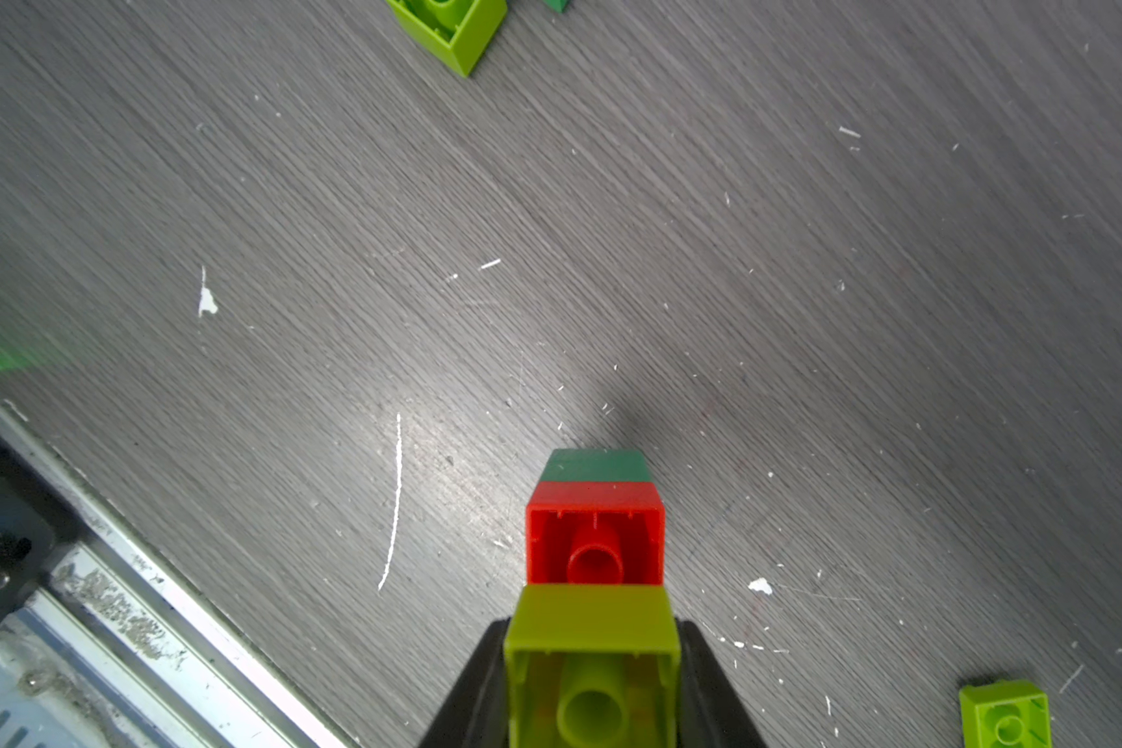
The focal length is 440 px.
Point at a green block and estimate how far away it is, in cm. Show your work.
Position in the image: (591, 645)
Edge pixels: (508, 682), (677, 682)
Apparent size = 677 - 508 = 169 px
True size ~ 2.9 cm
Depth = focal length * true size / apparent size = 440 * 2.9 / 169 = 7.6 cm
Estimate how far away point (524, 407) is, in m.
0.197
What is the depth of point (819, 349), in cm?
19.3
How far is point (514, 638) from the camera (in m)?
0.077
